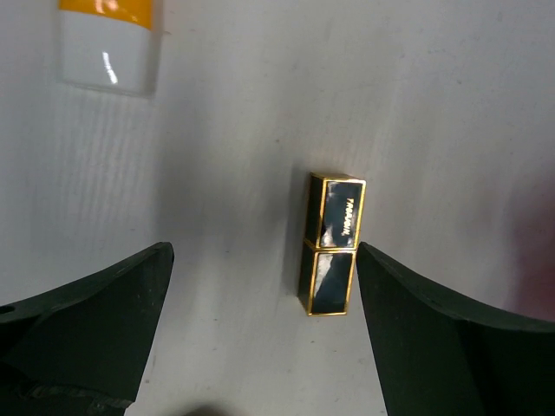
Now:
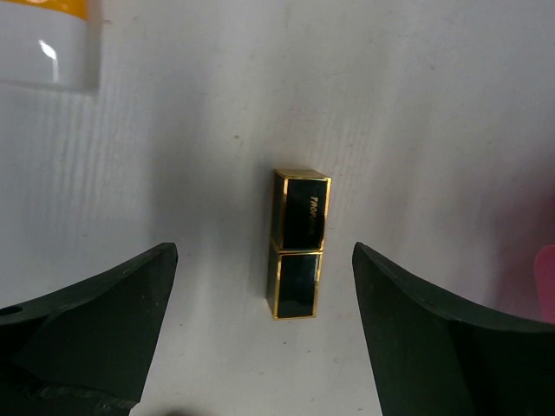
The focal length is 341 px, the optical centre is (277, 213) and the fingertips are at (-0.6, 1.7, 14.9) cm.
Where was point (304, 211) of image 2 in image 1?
[340, 212]
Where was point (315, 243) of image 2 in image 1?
[349, 243]
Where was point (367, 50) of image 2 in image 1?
[399, 64]
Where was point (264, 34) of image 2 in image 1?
[307, 47]
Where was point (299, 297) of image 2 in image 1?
[333, 294]
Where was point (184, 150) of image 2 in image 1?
[229, 153]
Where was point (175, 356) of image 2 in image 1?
[208, 351]
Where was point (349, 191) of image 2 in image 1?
[379, 195]
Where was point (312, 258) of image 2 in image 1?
[345, 257]
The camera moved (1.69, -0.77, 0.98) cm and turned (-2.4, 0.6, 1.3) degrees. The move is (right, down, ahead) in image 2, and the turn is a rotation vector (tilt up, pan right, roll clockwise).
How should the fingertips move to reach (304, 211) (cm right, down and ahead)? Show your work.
Same point in image 1: (340, 212)
Lens distortion: small
Without the rotation = (340, 212) rotated by (2.4, -0.6, -1.3) degrees = (336, 196)
Disparity in x = 336 - 304 = 32 px
Pixels from centre = 336 - 277 = 59 px
Depth = (focal length * move right - pixels from centre * move ahead) / disparity = (341 * 1.69 - 59 * 0.98) / 32 = (576.29 - 57.82) / 32 = 518.47 / 32 = 16.2 cm
Right of the camera = (x - centre x) * depth / focal length = (304 - 277) * 16.2 / 341 = 1.3 cm
Down from the camera = (y - centre y) * depth / focal length = (211 - 213) * 16.2 / 341 = -0.1 cm
Offset = (right, down, depth) - fingertips = (1.3, -0.1, 16.2) - (-0.6, 1.7, 14.9) = (1.9, -1.8, 1.3) cm
If I closed now, would that point be between the fingertips? no
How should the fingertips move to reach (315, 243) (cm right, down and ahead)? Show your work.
Same point in image 1: (349, 243)
Lens distortion: small
Without the rotation = (349, 243) rotated by (2.4, -0.6, -1.3) degrees = (346, 227)
Disparity in x = 346 - 315 = 31 px
Pixels from centre = 346 - 277 = 69 px
Depth = (focal length * move right - pixels from centre * move ahead) / disparity = (341 * 1.69 - 69 * 0.98) / 31 = (576.29 - 67.62) / 31 = 508.67 / 31 = 16.4 cm
Right of the camera = (x - centre x) * depth / focal length = (315 - 277) * 16.4 / 341 = 1.8 cm
Down from the camera = (y - centre y) * depth / focal length = (243 - 213) * 16.4 / 341 = 1.4 cm
Offset = (right, down, depth) - fingertips = (1.8, 1.4, 16.4) - (-0.6, 1.7, 14.9) = (2.4, -0.3, 1.5) cm
If I closed now, would that point be between the fingertips? maybe
